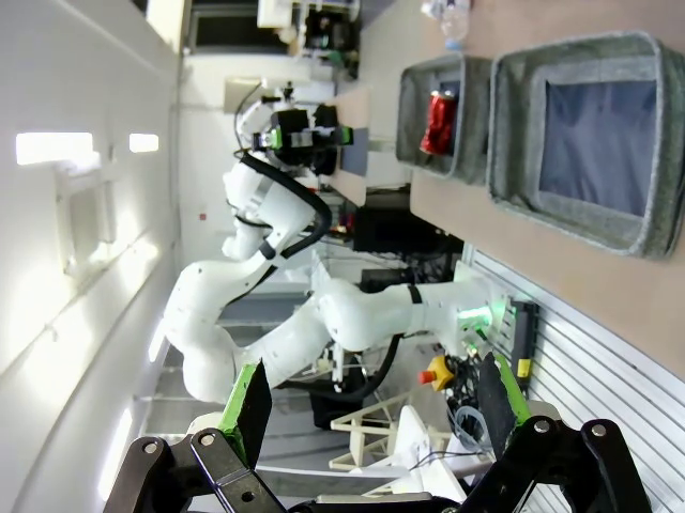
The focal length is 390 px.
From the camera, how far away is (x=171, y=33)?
178.69 inches

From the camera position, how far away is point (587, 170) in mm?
421

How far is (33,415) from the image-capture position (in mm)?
1553

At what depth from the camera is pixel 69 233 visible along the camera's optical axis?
2249mm

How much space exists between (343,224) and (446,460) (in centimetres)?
142.1

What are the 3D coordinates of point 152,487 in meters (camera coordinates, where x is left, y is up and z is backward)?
(0.049, -0.057, -0.083)

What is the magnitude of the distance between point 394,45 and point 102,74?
265.8cm

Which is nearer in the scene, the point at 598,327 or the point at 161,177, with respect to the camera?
the point at 598,327

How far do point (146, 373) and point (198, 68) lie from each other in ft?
14.73

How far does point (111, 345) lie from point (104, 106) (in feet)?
6.75

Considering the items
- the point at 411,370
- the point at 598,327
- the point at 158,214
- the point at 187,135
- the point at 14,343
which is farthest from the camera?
the point at 187,135

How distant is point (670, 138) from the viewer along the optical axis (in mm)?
252

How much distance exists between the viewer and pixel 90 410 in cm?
236.1

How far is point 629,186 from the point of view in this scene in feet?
1.16

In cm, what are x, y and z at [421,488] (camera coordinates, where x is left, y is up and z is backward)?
(-21.9, -60.8, -94.5)

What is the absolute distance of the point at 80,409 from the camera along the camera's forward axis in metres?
2.21

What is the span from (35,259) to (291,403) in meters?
3.27

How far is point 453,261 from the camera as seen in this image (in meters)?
2.34

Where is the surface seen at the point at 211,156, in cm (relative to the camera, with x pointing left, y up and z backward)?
(195.6, 166.4, -560.3)

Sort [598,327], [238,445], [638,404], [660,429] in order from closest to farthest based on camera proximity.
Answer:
1. [238,445]
2. [660,429]
3. [638,404]
4. [598,327]

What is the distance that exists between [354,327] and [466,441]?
0.47 metres

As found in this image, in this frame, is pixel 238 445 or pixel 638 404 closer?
pixel 238 445

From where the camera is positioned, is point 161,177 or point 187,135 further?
point 187,135
